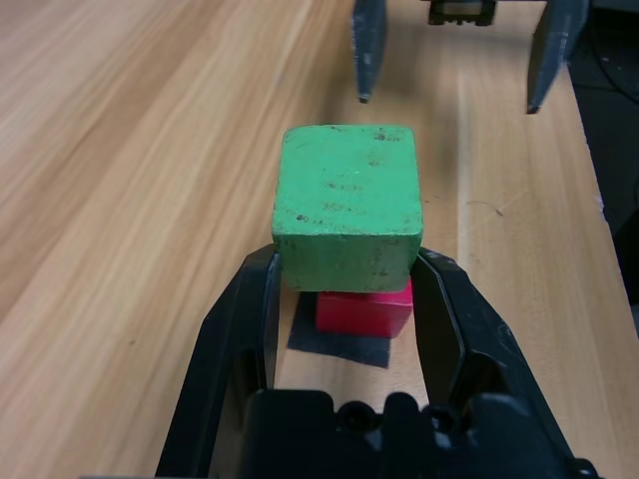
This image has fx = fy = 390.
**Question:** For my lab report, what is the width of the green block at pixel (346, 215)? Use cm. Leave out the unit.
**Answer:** 3.9

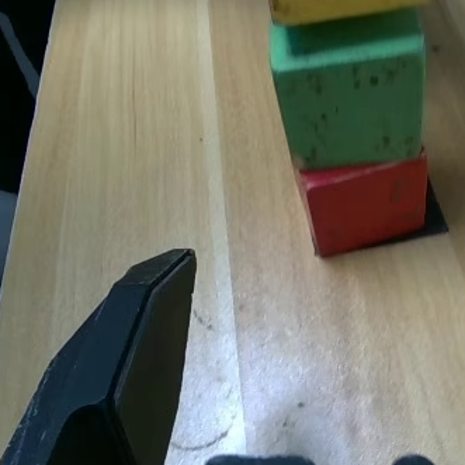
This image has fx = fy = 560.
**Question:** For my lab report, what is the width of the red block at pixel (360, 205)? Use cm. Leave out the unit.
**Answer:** 4.0

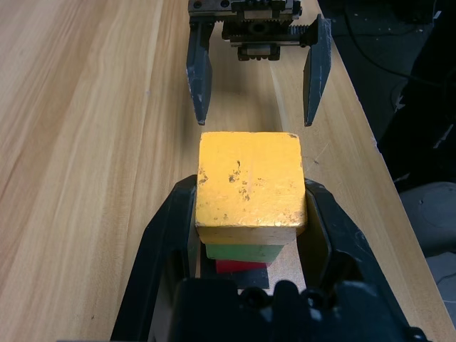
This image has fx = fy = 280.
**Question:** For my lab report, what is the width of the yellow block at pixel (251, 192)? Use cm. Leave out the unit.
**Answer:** 3.9

